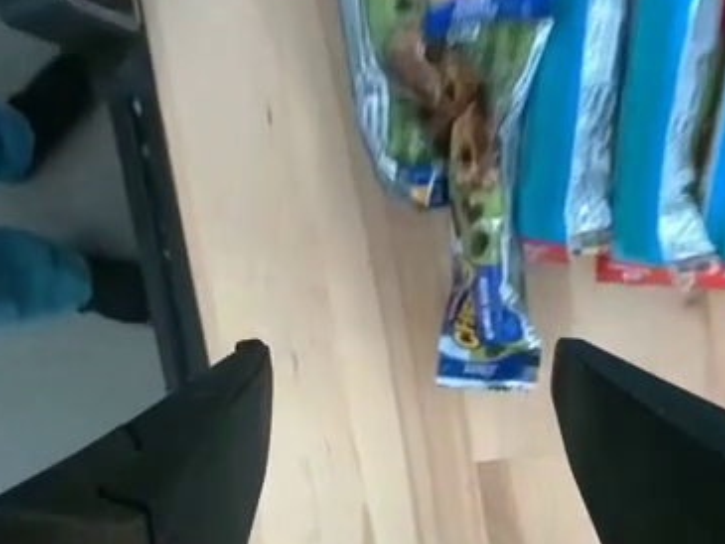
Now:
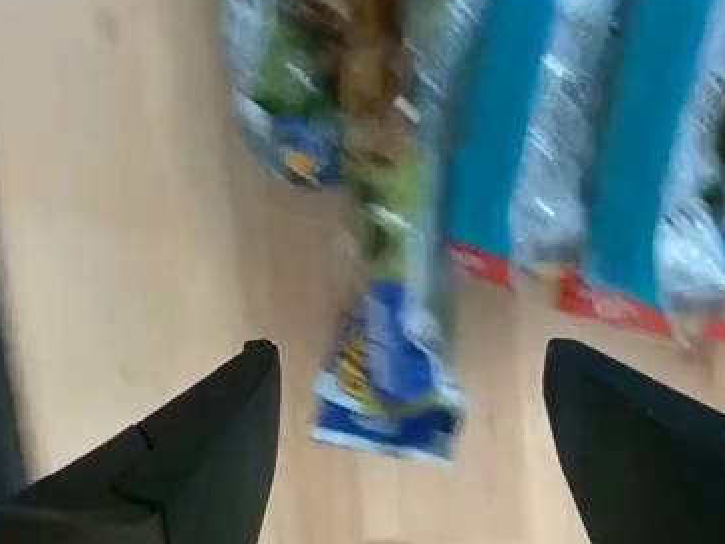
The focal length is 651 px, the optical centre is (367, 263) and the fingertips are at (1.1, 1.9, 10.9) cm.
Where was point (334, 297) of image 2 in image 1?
[444, 283]
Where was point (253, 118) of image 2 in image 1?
[385, 167]
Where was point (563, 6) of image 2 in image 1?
[585, 82]
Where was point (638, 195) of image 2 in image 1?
[644, 196]
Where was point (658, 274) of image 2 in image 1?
[663, 248]
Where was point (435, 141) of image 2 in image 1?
[509, 173]
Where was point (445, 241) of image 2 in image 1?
[517, 237]
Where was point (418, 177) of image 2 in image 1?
[502, 197]
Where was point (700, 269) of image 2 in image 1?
[690, 241]
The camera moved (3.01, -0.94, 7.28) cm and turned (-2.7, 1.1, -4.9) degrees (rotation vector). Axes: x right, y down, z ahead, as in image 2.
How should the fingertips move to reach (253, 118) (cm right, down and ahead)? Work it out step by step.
Match in image 1: (385, 167)
Lens distortion: small
Corrected for the turn = (385, 167) rotated by (2.7, -1.1, 4.9) degrees = (382, 137)
Shift in x = 382 − 253 = 129 px
Pixels from centre = 382 − 367 = 15 px
Depth = (focal length × move right − pixels from centre × move ahead) ÷ shift = (651 × 3.01 − 15 × 7.28) ÷ 129 = (1959.51 − 109.2) ÷ 129 = 1850.31 ÷ 129 = 14.3 cm
Right of the camera = (x − centre x) × depth ÷ focal length = (253 − 367) × 14.3 ÷ 651 = -2.5 cm
Down from the camera = (y − centre y) × depth ÷ focal length = (118 − 263) × 14.3 ÷ 651 = -3.2 cm
From the fingertips = (right, down, depth) − fingertips = (-2.5, -3.2, 14.3) − (1.1, 1.9, 10.9) = (-3.6, -5.1, 3.4) cm
Between the fingers? no
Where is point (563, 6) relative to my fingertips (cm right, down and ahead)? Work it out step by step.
Match in image 1: (585, 82)
Lens distortion: small
Corrected for the turn = (585, 82) rotated by (2.7, -1.1, 4.9) degrees = (590, 69)
Shift in y = 69 − 6 = 63 px
Pixels from centre = 69 − 263 = -194 px
Depth = (focal length × move down − pixels from centre × move ahead) ÷ shift = (651 × (-0.94) − (-194) × 7.28) ÷ 63 = (-611.94 − (-1412.32)) ÷ 63 = 800.38 ÷ 63 = 12.7 cm
Right of the camera = (x − centre x) × depth ÷ focal length = (563 − 367) × 12.7 ÷ 651 = 3.8 cm
Down from the camera = (y − centre y) × depth ÷ focal length = (6 − 263) × 12.7 ÷ 651 = -5.0 cm
From the fingertips = (right, down, depth) − fingertips = (3.8, -5.0, 12.7) − (1.1, 1.9, 10.9) = (2.7, -6.9, 1.8) cm
Between the fingers? no
